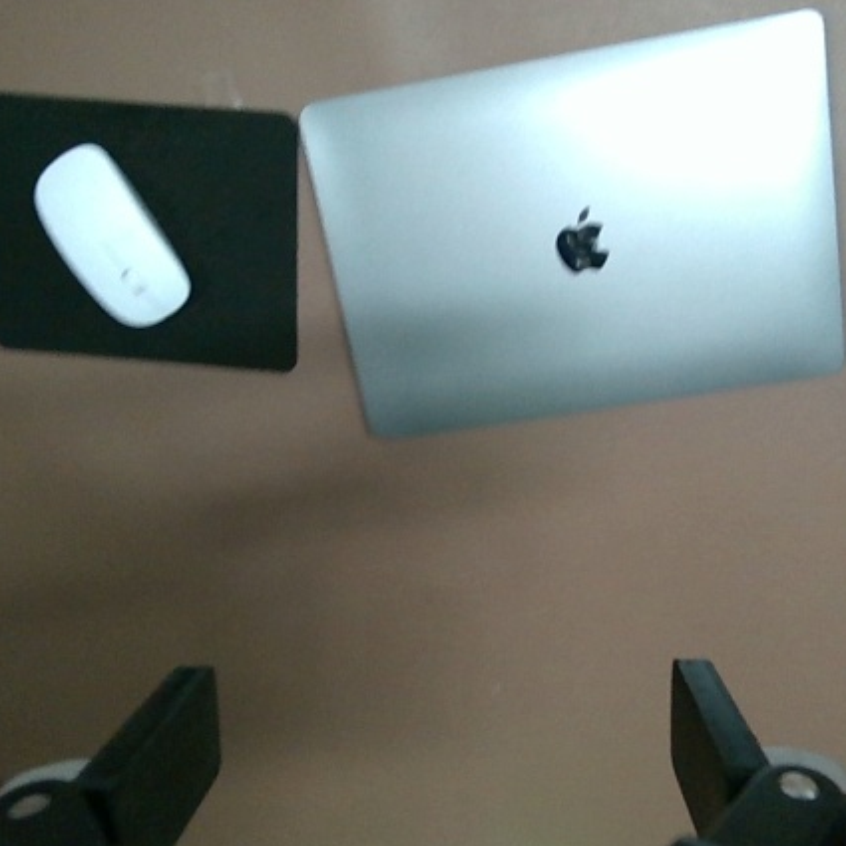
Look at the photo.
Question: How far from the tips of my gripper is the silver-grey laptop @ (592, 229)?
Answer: It measures 0.344 m.

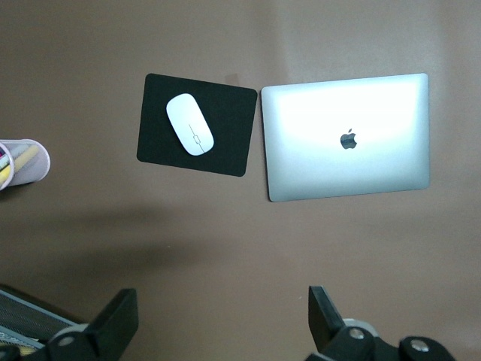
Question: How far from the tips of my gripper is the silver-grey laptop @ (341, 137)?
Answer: It measures 0.440 m.

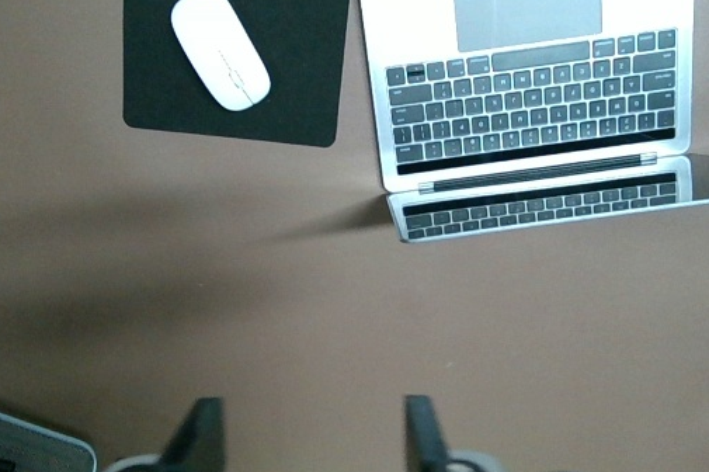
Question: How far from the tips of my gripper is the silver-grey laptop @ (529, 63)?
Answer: It measures 0.438 m.

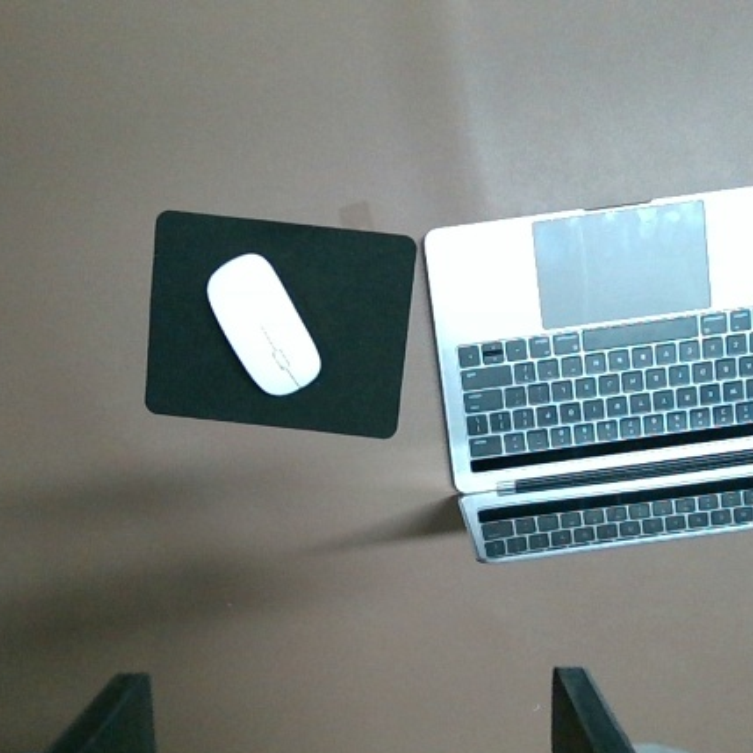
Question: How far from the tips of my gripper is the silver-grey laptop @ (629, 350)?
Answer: It measures 0.438 m.

